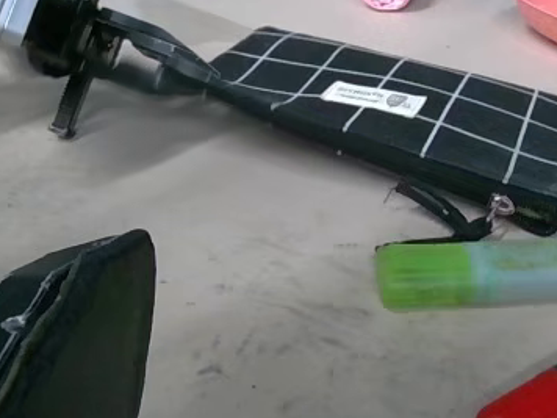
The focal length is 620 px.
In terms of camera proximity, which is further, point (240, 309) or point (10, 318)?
point (240, 309)

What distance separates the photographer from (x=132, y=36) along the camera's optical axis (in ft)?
1.116

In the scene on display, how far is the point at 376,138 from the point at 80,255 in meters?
0.235

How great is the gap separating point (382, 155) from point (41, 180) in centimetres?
17.9

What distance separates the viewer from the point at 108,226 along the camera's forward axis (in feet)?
0.964

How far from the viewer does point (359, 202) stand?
0.978 ft

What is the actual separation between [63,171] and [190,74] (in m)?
0.087

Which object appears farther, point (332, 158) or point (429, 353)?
point (332, 158)

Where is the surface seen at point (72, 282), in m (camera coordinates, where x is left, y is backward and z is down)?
(0.025, -0.075, 0.009)

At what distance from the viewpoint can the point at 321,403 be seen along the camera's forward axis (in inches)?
8.04

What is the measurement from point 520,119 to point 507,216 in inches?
2.70

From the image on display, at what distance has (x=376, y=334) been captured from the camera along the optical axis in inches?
8.99

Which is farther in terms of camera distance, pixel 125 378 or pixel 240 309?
pixel 240 309

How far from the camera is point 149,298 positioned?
0.098 meters

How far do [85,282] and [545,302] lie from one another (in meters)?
0.203

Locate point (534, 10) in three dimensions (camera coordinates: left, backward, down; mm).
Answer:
(-187, -438, -145)

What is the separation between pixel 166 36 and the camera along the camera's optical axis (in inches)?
13.49

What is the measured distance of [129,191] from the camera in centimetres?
31.7

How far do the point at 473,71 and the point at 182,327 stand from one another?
0.288 m

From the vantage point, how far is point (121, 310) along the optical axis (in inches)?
3.36

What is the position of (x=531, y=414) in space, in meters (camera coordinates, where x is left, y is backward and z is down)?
(-0.073, -0.178, 0.059)

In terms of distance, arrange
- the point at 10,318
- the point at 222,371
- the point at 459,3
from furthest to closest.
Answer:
1. the point at 459,3
2. the point at 222,371
3. the point at 10,318

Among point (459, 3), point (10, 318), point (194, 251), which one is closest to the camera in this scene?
point (10, 318)
